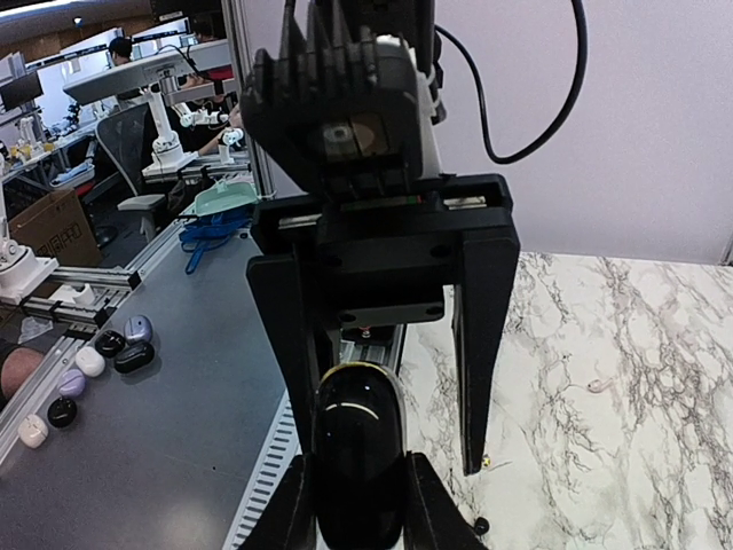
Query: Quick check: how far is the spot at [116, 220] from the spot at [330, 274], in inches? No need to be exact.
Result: Approximately 135 inches.
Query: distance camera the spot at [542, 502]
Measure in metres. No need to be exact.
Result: Approximately 0.31 metres.
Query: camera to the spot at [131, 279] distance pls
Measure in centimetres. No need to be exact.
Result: Approximately 67 centimetres.
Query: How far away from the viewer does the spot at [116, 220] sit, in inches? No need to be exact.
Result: Approximately 114 inches.
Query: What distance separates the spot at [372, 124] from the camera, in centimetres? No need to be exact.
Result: Approximately 8 centimetres.
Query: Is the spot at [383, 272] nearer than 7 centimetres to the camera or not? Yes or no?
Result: No.
